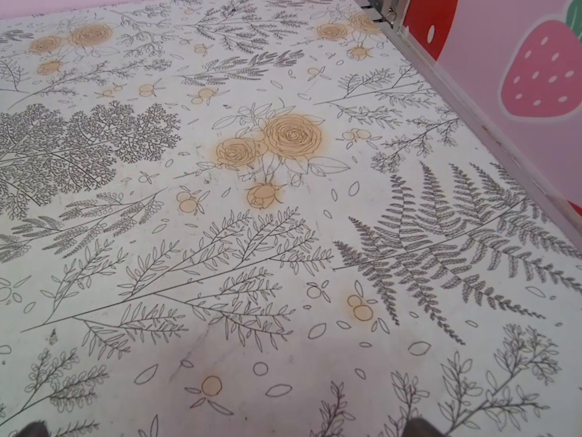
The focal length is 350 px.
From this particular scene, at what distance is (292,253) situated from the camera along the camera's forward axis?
7.57 inches

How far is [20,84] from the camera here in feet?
0.838

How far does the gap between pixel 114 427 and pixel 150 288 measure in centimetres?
6.0

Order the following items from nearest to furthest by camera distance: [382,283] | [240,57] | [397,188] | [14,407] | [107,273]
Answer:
1. [14,407]
2. [107,273]
3. [382,283]
4. [397,188]
5. [240,57]

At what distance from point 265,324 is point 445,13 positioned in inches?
14.43

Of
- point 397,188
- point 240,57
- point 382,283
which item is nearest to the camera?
point 382,283

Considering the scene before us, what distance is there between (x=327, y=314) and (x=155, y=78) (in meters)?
0.217

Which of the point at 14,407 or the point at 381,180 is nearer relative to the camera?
the point at 14,407

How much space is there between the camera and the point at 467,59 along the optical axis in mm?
376

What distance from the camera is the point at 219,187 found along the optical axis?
21.3cm

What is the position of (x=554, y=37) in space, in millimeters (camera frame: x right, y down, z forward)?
(185, -120, 304)

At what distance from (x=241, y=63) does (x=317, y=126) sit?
0.093m

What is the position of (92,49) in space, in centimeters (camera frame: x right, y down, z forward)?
(-17.4, -13.9, 29.1)

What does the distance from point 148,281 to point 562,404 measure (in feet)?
0.617

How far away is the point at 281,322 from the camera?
0.551 ft

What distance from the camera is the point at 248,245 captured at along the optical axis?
191 mm

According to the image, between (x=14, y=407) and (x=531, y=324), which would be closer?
(x=14, y=407)

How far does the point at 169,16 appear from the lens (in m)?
0.337

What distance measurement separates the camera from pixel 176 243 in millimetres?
185

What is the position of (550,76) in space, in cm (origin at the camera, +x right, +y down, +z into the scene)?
(18.5, -9.5, 30.7)

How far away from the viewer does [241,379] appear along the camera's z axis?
149 mm

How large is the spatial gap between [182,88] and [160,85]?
0.018 m

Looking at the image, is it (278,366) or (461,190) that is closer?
(278,366)
